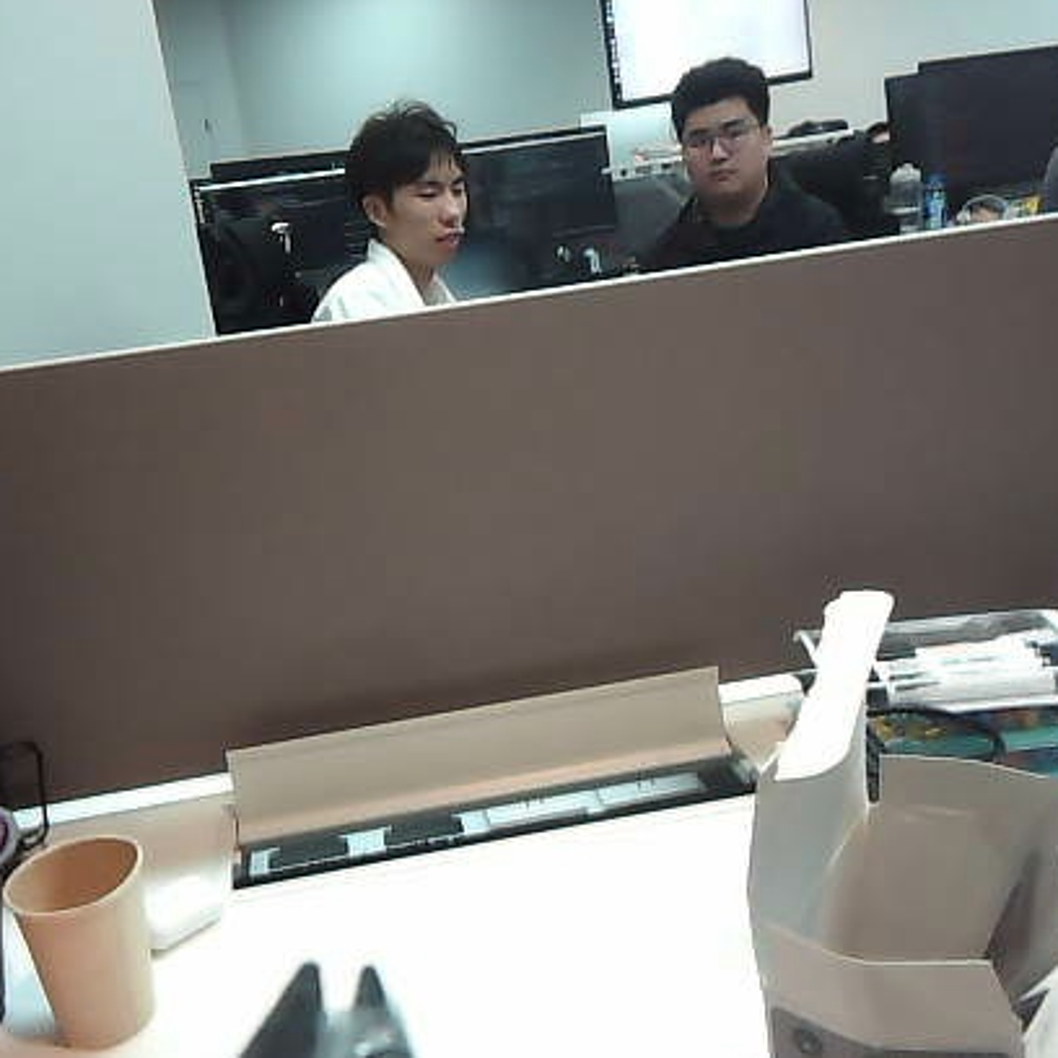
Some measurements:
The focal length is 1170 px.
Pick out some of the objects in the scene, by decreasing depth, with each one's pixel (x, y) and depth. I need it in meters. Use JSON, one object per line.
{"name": "black computer monitor", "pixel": [553, 185], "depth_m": 3.579}
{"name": "black computer monitor", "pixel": [908, 138], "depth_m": 3.289}
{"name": "beige paper cup", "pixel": [79, 908], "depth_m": 0.606}

